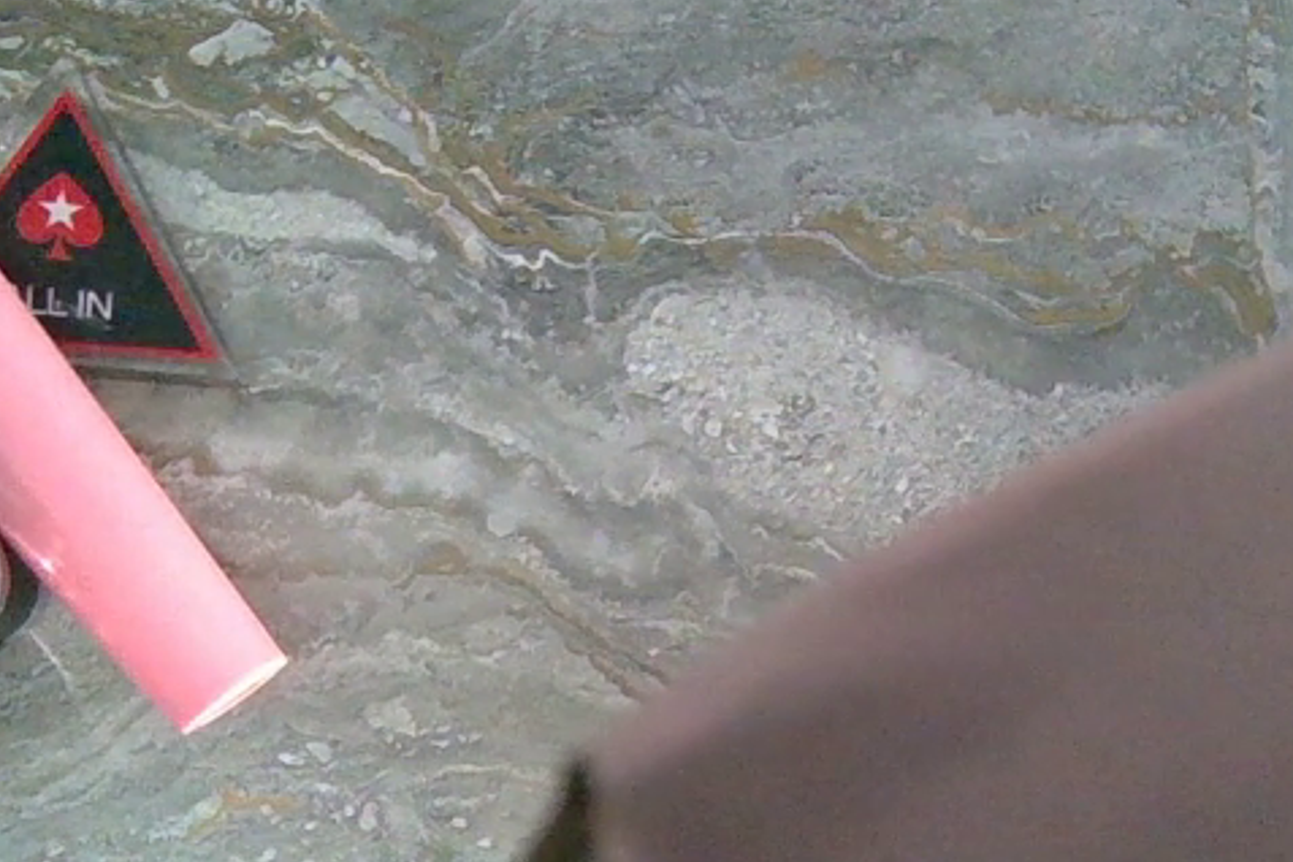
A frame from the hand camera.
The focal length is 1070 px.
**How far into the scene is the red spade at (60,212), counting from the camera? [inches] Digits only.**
8.0

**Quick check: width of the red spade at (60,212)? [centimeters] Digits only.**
1.3

